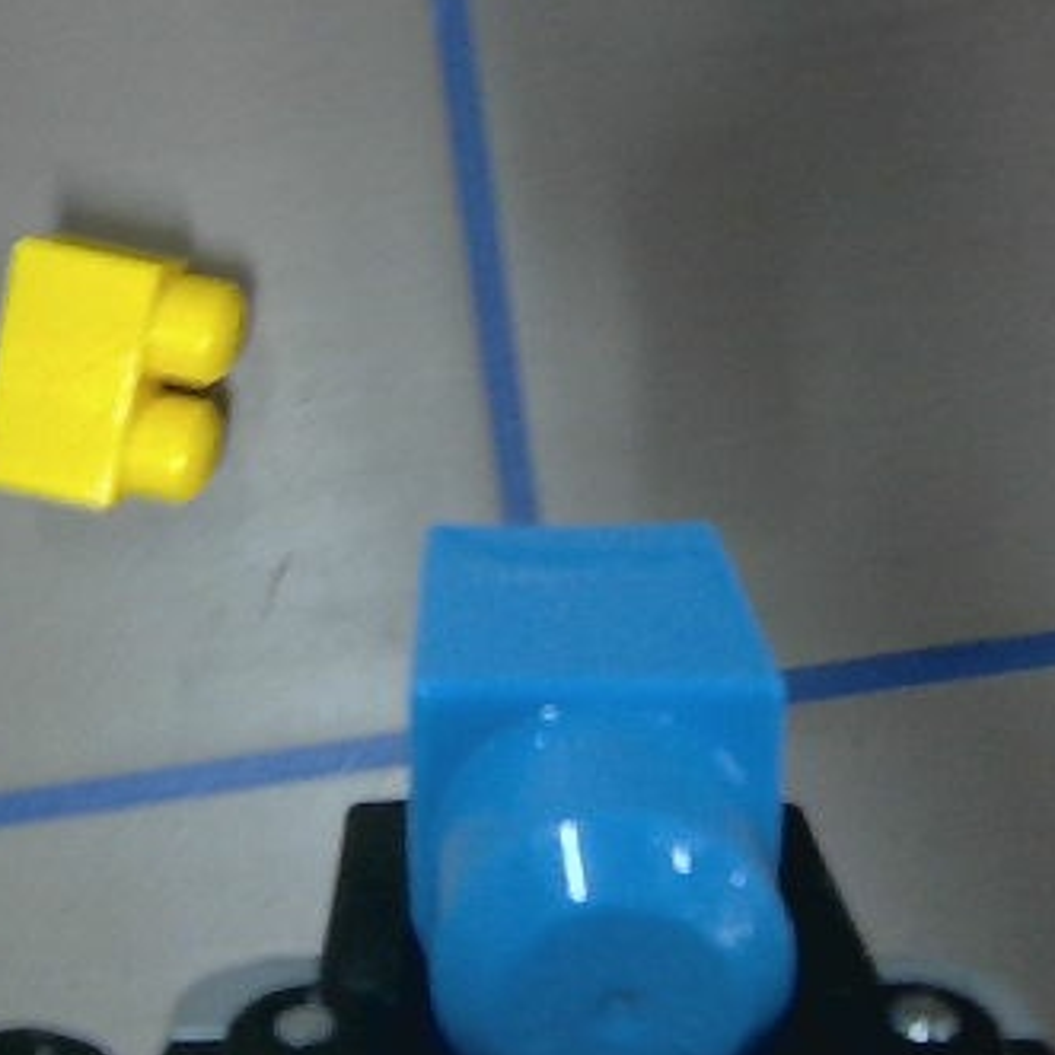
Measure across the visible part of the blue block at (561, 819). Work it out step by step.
True size ≈ 3.3 cm
Edges: (412, 822), (778, 817)
Size in the image = √((778 - 412)² + (822 - 817)²) = 366 px
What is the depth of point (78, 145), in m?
0.399
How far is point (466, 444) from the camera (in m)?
0.403
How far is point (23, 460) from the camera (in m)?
0.379
